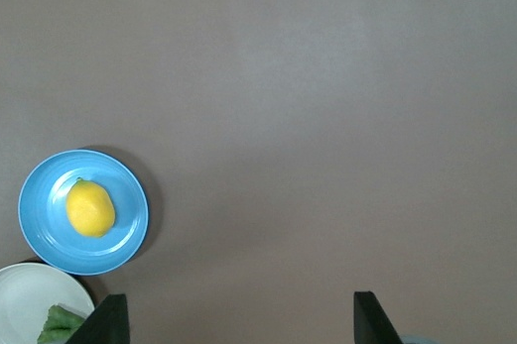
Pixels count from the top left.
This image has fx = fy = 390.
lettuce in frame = Yes.
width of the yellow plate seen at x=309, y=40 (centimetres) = No yellow plate visible.
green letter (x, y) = Not found.
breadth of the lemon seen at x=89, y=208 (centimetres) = 8
